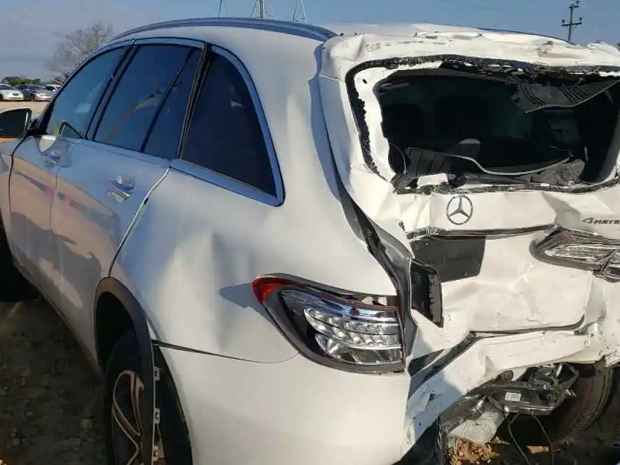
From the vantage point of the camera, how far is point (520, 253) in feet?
7.66

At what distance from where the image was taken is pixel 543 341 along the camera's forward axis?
2.40 m

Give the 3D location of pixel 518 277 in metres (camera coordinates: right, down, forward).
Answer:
(0.68, 0.15, 2.35)

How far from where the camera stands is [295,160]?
79.5 inches

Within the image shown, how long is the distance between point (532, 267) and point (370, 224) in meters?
0.75

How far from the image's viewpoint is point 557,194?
2.34 m

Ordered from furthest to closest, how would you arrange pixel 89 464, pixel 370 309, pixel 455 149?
1. pixel 89 464
2. pixel 455 149
3. pixel 370 309

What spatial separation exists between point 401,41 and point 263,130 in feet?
1.58

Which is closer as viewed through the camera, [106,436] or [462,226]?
[462,226]

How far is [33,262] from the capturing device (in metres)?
3.80

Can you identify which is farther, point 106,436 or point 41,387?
point 41,387

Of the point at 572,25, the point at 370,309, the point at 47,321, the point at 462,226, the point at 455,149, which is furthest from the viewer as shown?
the point at 572,25

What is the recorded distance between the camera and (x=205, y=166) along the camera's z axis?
2.39 m

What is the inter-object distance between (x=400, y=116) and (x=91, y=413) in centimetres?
209

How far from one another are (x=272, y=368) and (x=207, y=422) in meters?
0.28

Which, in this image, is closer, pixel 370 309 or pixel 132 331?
pixel 370 309

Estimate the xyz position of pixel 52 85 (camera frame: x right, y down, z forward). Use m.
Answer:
(-19.09, -10.88, 53.43)

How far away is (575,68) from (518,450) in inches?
69.2

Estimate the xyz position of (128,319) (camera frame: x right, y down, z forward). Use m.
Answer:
(-0.64, 0.31, 2.50)

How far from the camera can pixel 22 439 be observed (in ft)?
10.8

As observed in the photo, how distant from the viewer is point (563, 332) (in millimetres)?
2448

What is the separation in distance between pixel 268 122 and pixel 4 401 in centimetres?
238

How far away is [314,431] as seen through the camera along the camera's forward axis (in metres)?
1.80
